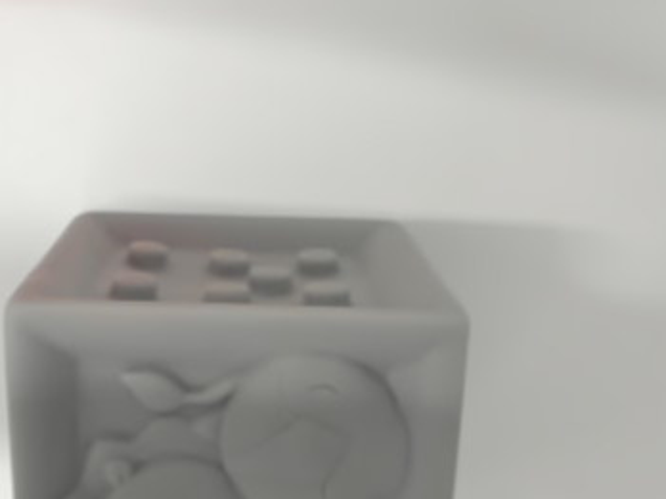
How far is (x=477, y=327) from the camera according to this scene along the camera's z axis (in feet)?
0.554

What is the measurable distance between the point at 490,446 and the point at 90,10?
3.95 inches

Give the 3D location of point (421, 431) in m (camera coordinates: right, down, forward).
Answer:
(0.011, 0.022, 0.117)

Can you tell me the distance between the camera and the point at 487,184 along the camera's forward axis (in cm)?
16.3

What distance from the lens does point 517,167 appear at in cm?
16.3

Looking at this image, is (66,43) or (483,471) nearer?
(66,43)

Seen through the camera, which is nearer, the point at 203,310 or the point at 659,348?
the point at 203,310

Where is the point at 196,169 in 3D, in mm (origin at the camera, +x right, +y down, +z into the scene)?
(-22, -13, 159)

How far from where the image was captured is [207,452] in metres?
0.118

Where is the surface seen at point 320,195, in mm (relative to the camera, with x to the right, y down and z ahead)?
(-2, -9, 161)

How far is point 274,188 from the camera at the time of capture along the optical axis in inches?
6.32

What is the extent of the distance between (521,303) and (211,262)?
2.20 inches

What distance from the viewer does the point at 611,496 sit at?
178 millimetres

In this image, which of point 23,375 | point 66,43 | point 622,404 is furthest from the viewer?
point 622,404

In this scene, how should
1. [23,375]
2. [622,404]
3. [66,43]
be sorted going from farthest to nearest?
1. [622,404]
2. [66,43]
3. [23,375]

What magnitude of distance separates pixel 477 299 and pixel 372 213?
2.4cm

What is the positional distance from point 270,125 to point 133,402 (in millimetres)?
59

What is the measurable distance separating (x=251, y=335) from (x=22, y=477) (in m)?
0.033

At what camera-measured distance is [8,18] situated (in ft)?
0.496

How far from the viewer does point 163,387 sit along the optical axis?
115mm

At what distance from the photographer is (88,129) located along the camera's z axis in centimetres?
15.6

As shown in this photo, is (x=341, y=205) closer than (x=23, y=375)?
No
